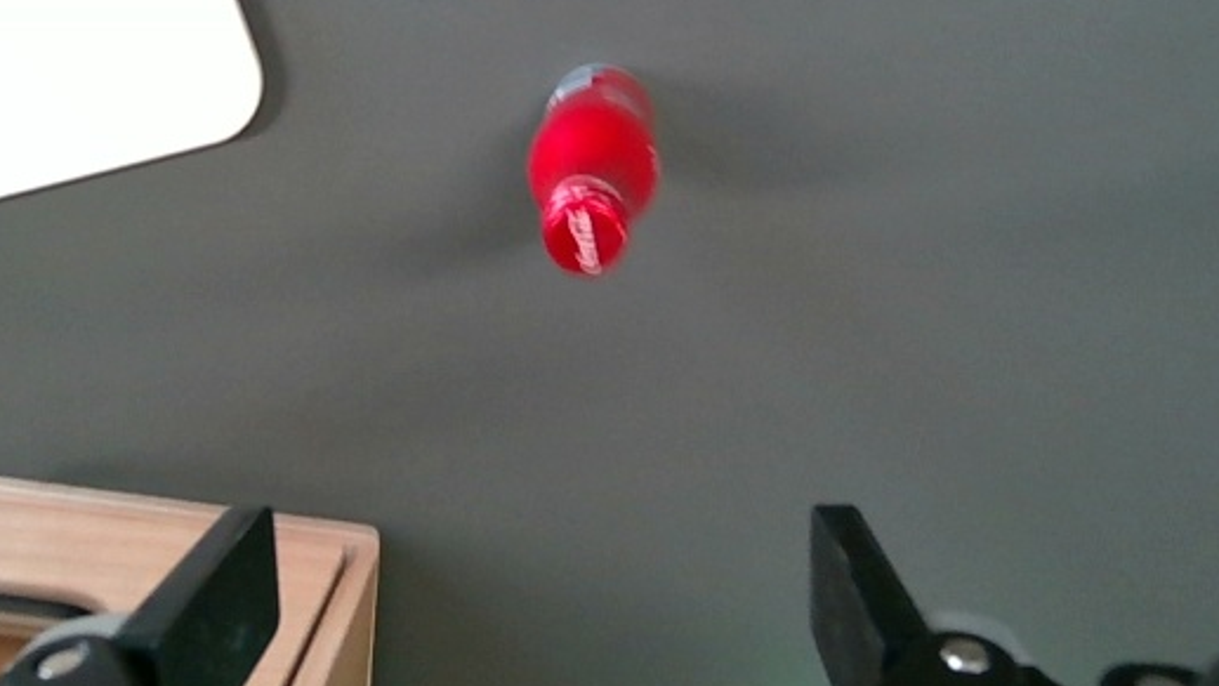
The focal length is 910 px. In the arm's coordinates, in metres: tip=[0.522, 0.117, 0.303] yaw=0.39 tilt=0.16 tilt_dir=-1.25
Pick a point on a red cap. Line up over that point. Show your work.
Red cap: at (583, 210)
Where the gripper would land: (564, 258)
Offset right in the picture ≈ 0.006 m
Offset up in the picture ≈ 0.016 m
Picture right, in the arm's axes = (cos(yaw), sin(yaw)) = (cos(0.39), sin(0.39)) = (0.925, 0.380)
Picture up, in the arm's axes = (-sin(yaw), cos(yaw)) = (-0.380, 0.925)
Move = offset right * picture right + offset up * picture up = 0.006 * (0.925, 0.380) + 0.016 * (-0.380, 0.925) = (-0.001, 0.017) m
New position = tip + move = (0.522, 0.117) + (-0.001, 0.017) = (0.521, 0.134) m
Length of the move = sqrt((-0.001)^2 + 0.017^2) = 0.017 m
Lined up before the move (within 0.02 m)? 0.017 < 0.02, so yes
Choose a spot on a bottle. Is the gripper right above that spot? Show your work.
Bottle: at (592, 161)
Where the gripper would land: (564, 258)
Offset right in the picture ≈ 0.008 m
Offset up in the picture ≈ 0.023 m
Picture right, in the arm's axes = (cos(yaw), sin(yaw)) = (cos(0.39), sin(0.39)) = (0.925, 0.380)
Picture up, in the arm's axes = (-sin(yaw), cos(yaw)) = (-0.380, 0.925)
Move = offset right * picture right + offset up * picture up = 0.008 * (0.925, 0.380) + 0.023 * (-0.380, 0.925) = (-0.001, 0.024) m
New position = tip + move = (0.522, 0.117) + (-0.001, 0.024) = (0.521, 0.141) m
Length of the move = sqrt((-0.001)^2 + 0.024^2) = 0.024 m
Lined up (within 0.02 m)? 0.024 >= 0.02, so no
